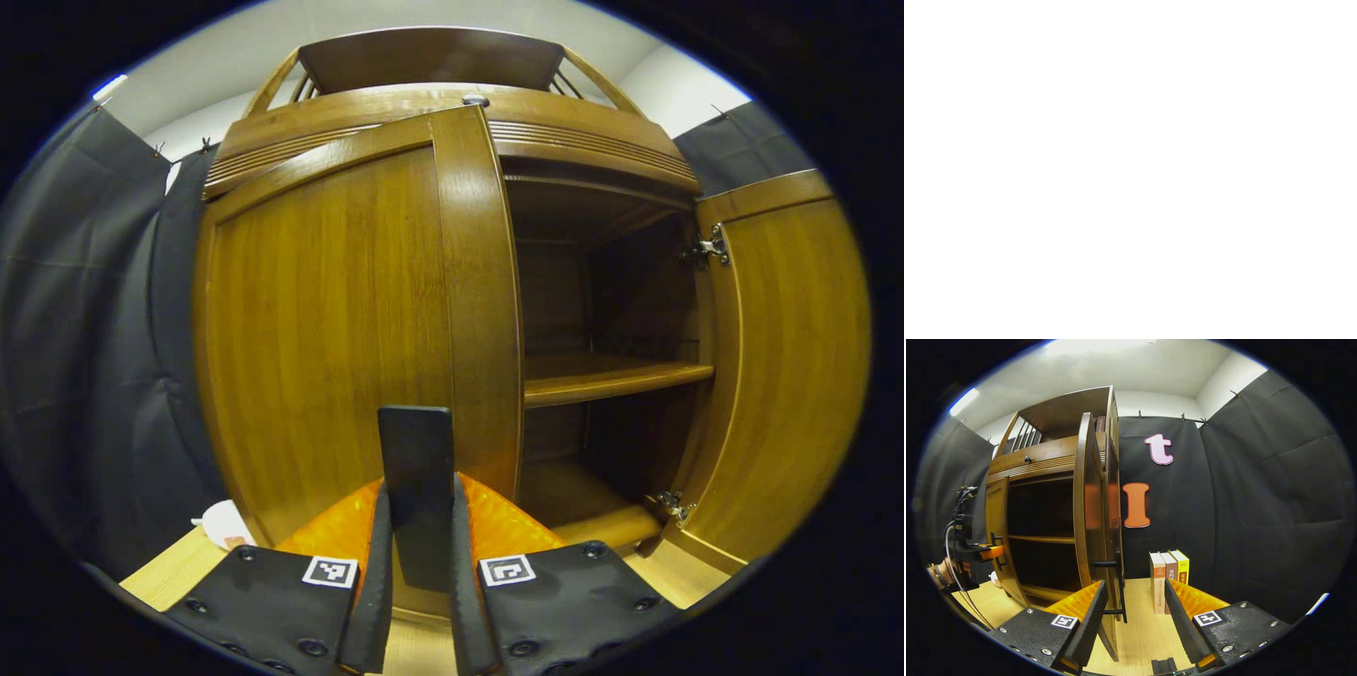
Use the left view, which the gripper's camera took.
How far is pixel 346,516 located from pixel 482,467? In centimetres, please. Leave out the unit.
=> 9
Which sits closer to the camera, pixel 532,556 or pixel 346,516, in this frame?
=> pixel 532,556
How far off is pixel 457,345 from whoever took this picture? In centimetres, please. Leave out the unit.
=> 17
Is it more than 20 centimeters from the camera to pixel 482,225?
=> no
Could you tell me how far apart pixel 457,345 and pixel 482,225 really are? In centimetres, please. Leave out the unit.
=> 8
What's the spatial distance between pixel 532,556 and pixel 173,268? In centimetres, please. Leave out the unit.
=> 114
